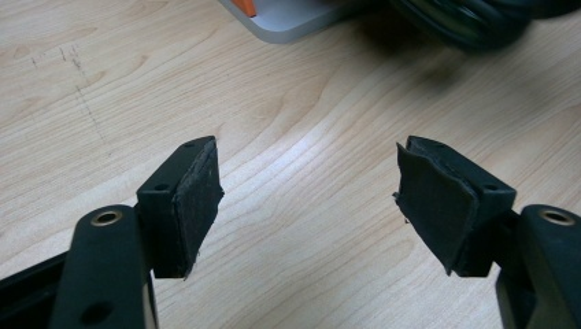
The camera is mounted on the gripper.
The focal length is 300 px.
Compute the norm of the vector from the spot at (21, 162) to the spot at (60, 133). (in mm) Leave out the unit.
27
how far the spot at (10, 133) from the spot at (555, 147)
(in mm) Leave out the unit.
370
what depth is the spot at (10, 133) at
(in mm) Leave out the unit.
195
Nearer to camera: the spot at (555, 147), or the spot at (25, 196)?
spot at (25, 196)
